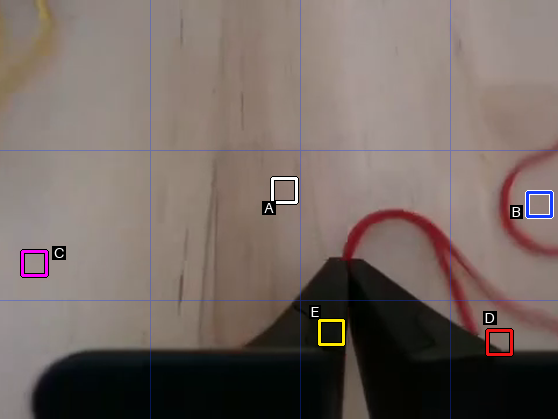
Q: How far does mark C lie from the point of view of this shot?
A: 12.4 cm
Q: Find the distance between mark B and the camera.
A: 11.5 cm
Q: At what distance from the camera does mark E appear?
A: 6.4 cm
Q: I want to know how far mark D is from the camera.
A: 10.6 cm
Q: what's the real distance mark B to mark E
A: 9.5 cm
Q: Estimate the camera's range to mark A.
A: 12.3 cm
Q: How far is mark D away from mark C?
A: 14.5 cm
